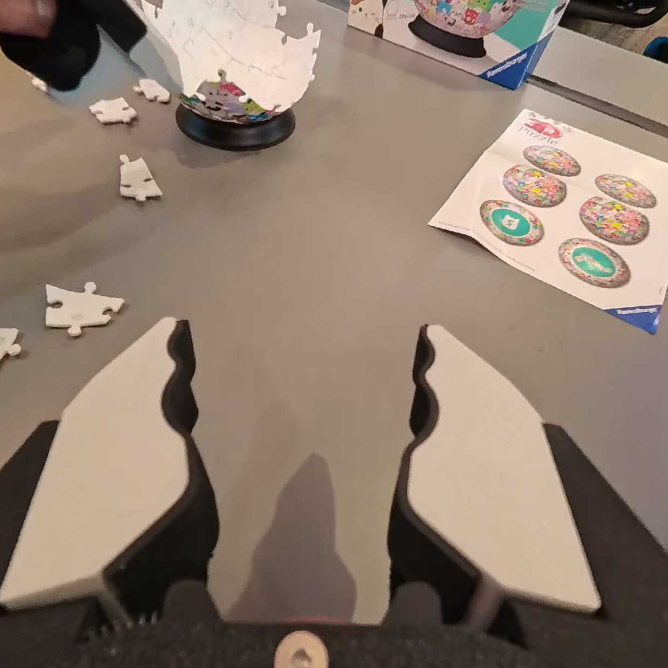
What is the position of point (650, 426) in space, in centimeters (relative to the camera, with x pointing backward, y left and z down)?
(-22.7, -15.7, 4.7)

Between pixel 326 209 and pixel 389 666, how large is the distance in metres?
0.275

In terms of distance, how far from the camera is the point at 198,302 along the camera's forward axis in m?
0.232

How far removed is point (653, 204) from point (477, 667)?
398 mm

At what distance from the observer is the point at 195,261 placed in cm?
24.9

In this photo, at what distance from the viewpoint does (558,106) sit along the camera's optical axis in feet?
1.422

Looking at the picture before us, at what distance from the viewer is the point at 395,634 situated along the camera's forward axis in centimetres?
5.0

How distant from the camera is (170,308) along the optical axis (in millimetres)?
227

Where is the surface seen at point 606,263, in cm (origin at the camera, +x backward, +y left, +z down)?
(-30.1, -17.6, -4.5)

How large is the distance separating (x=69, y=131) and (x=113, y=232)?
0.114 meters

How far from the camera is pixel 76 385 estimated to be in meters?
0.192

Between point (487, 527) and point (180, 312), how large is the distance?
19.4 cm

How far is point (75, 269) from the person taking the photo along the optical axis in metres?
0.233

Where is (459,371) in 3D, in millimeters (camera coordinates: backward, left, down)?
(-105, -29, 9)

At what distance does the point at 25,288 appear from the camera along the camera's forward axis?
22.0cm

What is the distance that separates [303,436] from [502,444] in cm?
12.2

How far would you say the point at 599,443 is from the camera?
0.216 m
